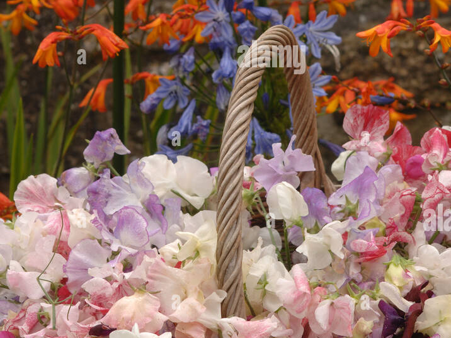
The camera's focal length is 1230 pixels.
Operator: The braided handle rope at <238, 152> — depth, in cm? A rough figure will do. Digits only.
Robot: 96
